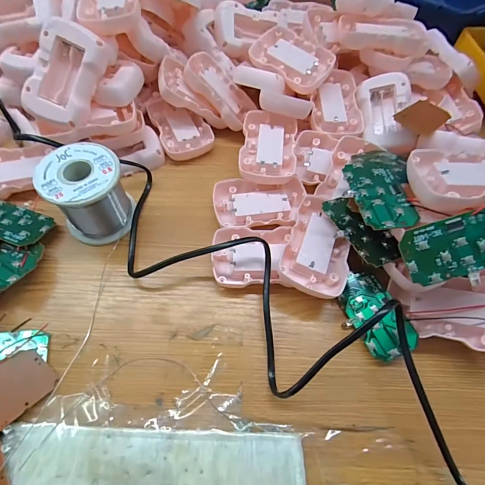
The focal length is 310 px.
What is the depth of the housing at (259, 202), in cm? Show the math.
Edges: (212, 196), (306, 194)
Physical size ~ 9.0 cm
Size in pixels = sqrt((306 - 212)**2 + (196 - 194)**2) = 94 px
Depth = focal length * physical size / size in pixels = 310 * 9.0 / 94 = 29.7 cm
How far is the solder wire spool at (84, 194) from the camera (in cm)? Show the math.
Edges: (55, 149), (126, 234)
Physical size ~ 9.5 cm
Size in pixels = sqrt((126 - 55)**2 + (234 - 149)**2) = 111 px
Depth = focal length * physical size / size in pixels = 310 * 9.5 / 111 = 26.5 cm
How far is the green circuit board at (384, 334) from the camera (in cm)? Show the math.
Edges: (350, 272), (412, 350)
Physical size ~ 8.1 cm
Size in pixels = sqrt((412 - 350)**2 + (350 - 272)**2) = 100 px
Depth = focal length * physical size / size in pixels = 310 * 8.1 / 100 = 25.1 cm
